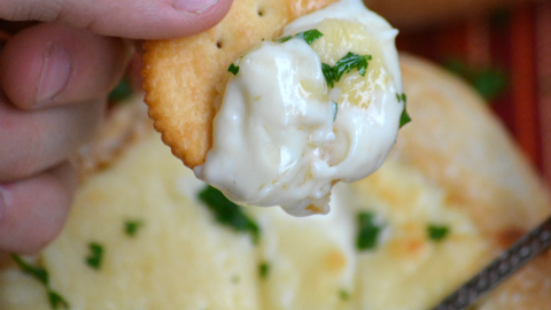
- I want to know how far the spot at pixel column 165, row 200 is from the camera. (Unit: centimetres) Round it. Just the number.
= 17
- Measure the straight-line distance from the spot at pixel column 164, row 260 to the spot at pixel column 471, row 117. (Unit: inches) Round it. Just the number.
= 3
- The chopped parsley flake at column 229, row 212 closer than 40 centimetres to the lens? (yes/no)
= yes
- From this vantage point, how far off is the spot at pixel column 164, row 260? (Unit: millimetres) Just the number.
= 161
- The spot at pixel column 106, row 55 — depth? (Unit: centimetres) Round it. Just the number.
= 14
